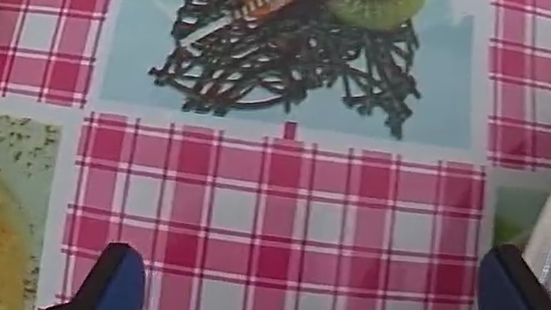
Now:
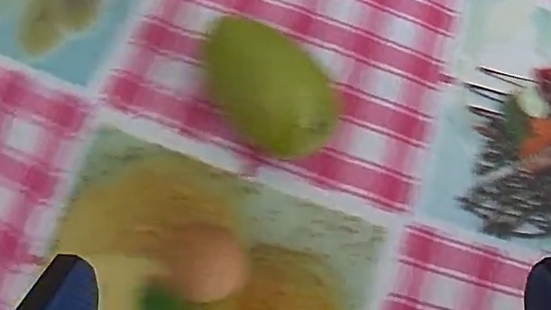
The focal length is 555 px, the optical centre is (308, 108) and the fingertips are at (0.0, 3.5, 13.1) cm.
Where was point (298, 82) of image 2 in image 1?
out of view
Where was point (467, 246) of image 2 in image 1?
[166, 132]
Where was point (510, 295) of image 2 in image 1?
[238, 191]
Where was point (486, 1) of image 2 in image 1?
out of view
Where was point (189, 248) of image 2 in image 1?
out of view
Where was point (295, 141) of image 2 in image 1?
out of view
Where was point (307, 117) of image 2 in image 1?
out of view
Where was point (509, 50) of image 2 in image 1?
out of view
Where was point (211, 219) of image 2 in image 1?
out of view
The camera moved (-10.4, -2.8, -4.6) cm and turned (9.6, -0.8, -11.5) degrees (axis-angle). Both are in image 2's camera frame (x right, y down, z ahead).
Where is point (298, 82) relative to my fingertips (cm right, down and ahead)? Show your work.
Same point in image 1: out of view, so can't triangulate
Depth ≈ 18.1 cm
Right of the camera = (x - centre x) × depth / focal length = (298 - 308) × 18.1 / 555 = -0.3 cm
Down from the camera = (y - centre y) × depth / focal length = (82 - 108) × 18.1 / 555 = -0.8 cm
Offset = (right, down, depth) - fingertips = (-0.3, -0.8, 18.1) - (0.0, 3.5, 13.1) = (-0.3, -4.3, 5.0) cm
Between the fingers? no
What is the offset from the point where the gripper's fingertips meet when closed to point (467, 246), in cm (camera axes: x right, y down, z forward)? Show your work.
Same point in image 1: (166, 132)
Lens distortion: small
Corrected for the turn = (166, 132) rotated by (-9.6, 0.8, 11.5) degrees = (160, 197)
Parallax in x = 160 - 467 = -307 px
Pixels from centre = 160 - 308 = -148 px
Depth = (focal length × move right - pixels from centre × move ahead) / parallax = (555 × (-10.4) - (-148) × (-4.6)) / (-307) = (-5772 - 680.8) / (-307) = -6452.8 / (-307) = 21.0 cm
Right of the camera ≈ 6.4 cm
Down from the camera ≈ 5.5 cm
Offset = (right, down, depth) - fingertips = (6.4, 5.5, 21.0) - (0.0, 3.5, 13.1) = (6.4, 2.0, 7.9) cm
Between the fingers? no
